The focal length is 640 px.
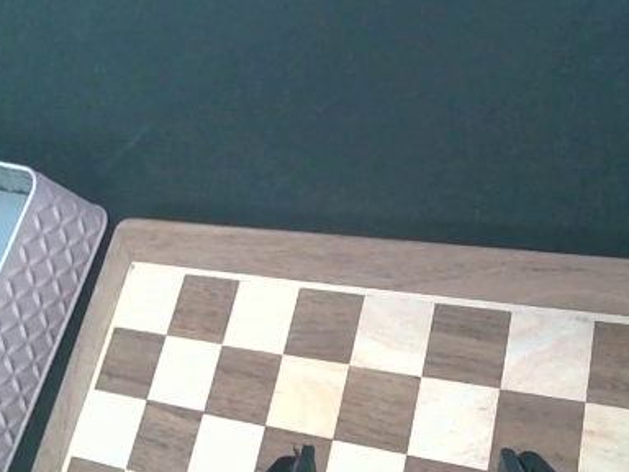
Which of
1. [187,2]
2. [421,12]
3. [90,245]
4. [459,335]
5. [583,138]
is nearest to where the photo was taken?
[459,335]

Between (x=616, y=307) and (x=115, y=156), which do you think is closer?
(x=616, y=307)

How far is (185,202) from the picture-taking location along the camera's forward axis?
0.358 meters

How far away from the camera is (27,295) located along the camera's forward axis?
33.7cm

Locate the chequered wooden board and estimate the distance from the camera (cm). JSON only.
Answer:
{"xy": [413, 344], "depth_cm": 24.8}

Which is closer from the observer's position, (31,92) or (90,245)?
(90,245)

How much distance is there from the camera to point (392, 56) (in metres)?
0.338

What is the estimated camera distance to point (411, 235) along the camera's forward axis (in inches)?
11.57

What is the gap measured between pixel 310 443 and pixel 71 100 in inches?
11.42

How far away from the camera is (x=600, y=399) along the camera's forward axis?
21.2cm

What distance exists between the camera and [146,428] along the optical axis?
0.284m

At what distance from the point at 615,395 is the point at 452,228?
0.105 metres

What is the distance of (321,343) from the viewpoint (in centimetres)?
26.5

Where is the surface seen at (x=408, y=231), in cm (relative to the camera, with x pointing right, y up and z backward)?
(4.4, 0.2, -29.5)

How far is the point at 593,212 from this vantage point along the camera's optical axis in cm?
26.2

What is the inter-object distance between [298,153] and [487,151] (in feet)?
0.324

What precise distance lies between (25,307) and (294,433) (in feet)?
0.541

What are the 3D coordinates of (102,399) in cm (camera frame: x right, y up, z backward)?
(-9.6, -7.4, -30.0)
